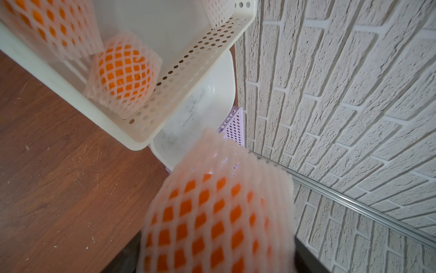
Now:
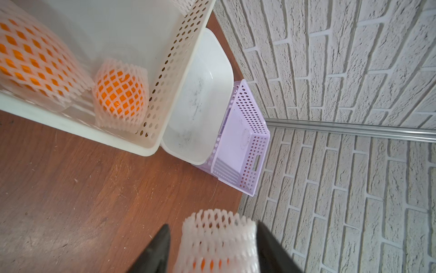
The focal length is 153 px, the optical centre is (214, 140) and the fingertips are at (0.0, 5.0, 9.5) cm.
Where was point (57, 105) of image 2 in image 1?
[52, 55]
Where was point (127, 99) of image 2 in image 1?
[134, 82]
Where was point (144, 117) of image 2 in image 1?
[142, 106]
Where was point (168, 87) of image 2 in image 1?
[177, 86]
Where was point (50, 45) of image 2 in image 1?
out of view
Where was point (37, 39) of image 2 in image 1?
out of view
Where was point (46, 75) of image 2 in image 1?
[56, 18]
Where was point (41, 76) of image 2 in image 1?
[49, 15]
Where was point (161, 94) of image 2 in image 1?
[166, 90]
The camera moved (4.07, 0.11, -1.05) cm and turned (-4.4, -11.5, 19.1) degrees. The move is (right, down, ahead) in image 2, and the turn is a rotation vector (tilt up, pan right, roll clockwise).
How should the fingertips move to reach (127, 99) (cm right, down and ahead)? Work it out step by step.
Same point in image 1: (134, 82)
Lens distortion: small
With the camera's turn undone = (134, 82) rotated by (4.4, 11.5, -19.1) degrees = (153, 97)
Parallax in x = 153 − 127 = 26 px
Pixels from centre = 153 − 214 = -61 px
Depth = (focal length × move right − pixels from centre × move ahead) ÷ parallax = (153 × 4.07 − (-61) × (-1.05)) ÷ 26 = (622.71 − 64.05) ÷ 26 = 558.66 ÷ 26 = 21.5 cm
Right of the camera ≈ -12.2 cm
Down from the camera ≈ -5.4 cm
Offset = (right, down, depth) − fingertips = (-12.2, -5.4, 21.5) − (0.0, 5.0, 9.5) = (-12.2, -10.4, 12.0) cm
Between the fingers? no
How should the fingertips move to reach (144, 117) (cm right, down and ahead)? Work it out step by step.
Same point in image 1: (142, 106)
Lens distortion: small
With the camera's turn undone = (142, 106) rotated by (4.4, 11.5, -19.1) degrees = (167, 116)
Parallax in x = 167 − 144 = 23 px
Pixels from centre = 167 − 214 = -47 px
Depth = (focal length × move right − pixels from centre × move ahead) ÷ parallax = (153 × 4.07 − (-47) × (-1.05)) ÷ 23 = (622.71 − 49.35) ÷ 23 = 573.36 ÷ 23 = 24.9 cm
Right of the camera ≈ -11.4 cm
Down from the camera ≈ -3.6 cm
Offset = (right, down, depth) − fingertips = (-11.4, -3.6, 24.9) − (0.0, 5.0, 9.5) = (-11.4, -8.6, 15.4) cm
Between the fingers? no
